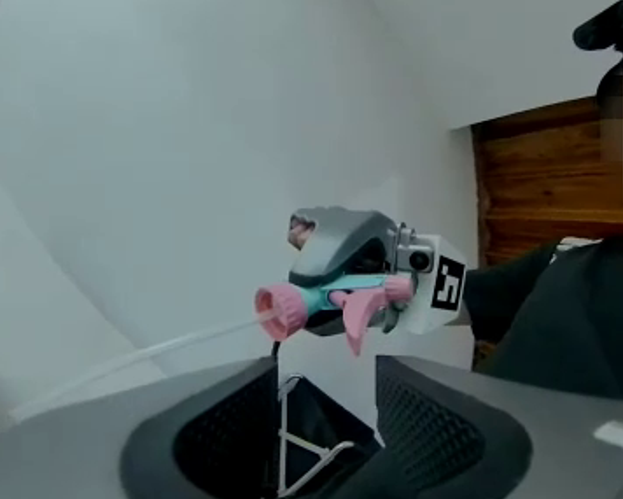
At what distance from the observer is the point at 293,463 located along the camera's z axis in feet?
2.81

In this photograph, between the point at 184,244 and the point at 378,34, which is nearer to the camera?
the point at 184,244

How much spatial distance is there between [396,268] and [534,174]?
177.1 centimetres

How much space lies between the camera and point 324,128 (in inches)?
45.68

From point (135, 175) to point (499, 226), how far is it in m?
2.14

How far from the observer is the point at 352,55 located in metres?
1.16

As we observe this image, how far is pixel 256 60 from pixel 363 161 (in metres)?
0.69

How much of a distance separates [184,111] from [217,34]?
392 mm

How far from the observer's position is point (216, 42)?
92.1 centimetres

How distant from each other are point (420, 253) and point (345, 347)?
124.0 cm

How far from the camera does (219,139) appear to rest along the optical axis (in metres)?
1.00

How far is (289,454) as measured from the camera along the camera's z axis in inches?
35.31

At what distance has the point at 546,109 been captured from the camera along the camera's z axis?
43.47 inches

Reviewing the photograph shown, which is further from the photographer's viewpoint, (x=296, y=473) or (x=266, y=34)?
(x=266, y=34)

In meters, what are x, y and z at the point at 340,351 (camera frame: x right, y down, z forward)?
(0.147, 0.535, 1.342)

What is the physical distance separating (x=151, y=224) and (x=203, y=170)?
29.7cm

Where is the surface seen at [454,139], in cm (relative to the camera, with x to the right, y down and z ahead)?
(92.7, -71.6, 149.8)

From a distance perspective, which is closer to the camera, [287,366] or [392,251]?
[392,251]

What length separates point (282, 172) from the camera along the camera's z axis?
1.12 m

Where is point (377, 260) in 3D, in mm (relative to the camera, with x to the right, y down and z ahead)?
(56, 9, 224)

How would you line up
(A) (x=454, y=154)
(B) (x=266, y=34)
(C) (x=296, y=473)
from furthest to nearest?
(A) (x=454, y=154)
(B) (x=266, y=34)
(C) (x=296, y=473)

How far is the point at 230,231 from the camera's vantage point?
3.507 feet

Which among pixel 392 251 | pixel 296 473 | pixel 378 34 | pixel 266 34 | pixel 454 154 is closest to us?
pixel 392 251
